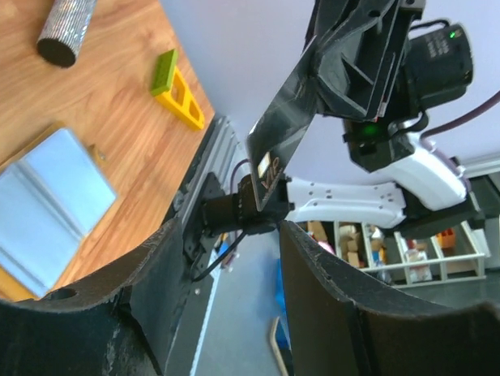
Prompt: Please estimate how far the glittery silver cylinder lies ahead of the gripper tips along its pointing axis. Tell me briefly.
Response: About 250 mm.

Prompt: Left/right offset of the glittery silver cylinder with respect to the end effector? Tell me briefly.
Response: About 171 mm left, I think.

